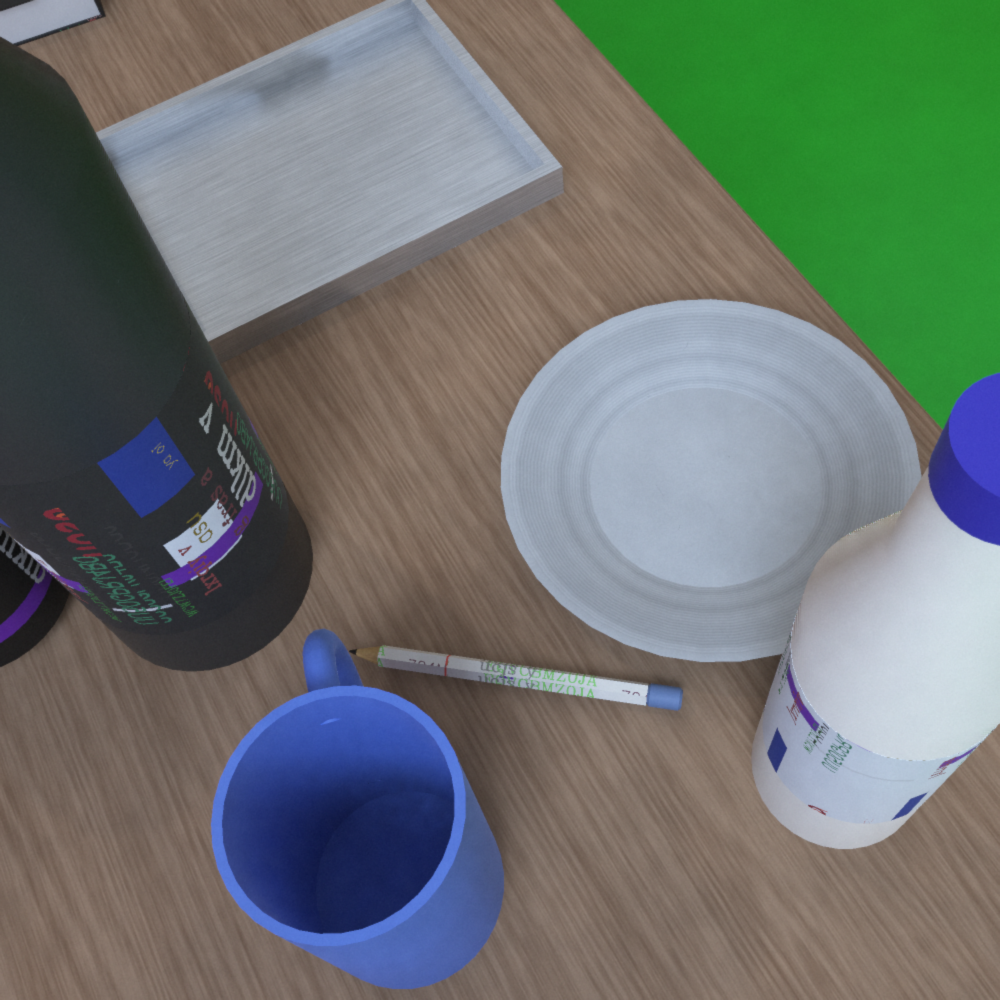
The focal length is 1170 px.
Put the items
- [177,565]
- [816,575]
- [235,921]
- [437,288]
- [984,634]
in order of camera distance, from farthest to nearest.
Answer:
[437,288]
[235,921]
[177,565]
[816,575]
[984,634]

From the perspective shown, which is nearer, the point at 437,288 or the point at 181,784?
the point at 181,784

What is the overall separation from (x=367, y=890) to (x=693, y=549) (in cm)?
17.9

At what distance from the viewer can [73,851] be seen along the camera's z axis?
43.4 centimetres

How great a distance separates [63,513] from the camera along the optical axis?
342mm

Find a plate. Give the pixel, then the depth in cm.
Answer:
(699,473), 47.9 cm

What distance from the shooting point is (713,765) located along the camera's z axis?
0.426 meters

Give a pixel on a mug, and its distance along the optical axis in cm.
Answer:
[358, 831], 42.3 cm

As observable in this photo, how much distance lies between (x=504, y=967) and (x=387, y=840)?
0.060m

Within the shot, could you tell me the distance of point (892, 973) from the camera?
0.389 metres

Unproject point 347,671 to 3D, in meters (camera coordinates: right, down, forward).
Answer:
(-0.052, 0.059, 0.398)

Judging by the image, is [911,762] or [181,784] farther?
[181,784]

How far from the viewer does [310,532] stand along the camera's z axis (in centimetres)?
48.8

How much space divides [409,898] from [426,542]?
0.141m

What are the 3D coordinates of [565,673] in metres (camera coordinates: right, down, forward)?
(0.025, 0.066, 0.440)

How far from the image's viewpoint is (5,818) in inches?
17.41

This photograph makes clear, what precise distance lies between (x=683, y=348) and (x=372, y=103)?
0.730ft

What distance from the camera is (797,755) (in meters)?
0.352

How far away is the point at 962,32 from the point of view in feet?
4.645
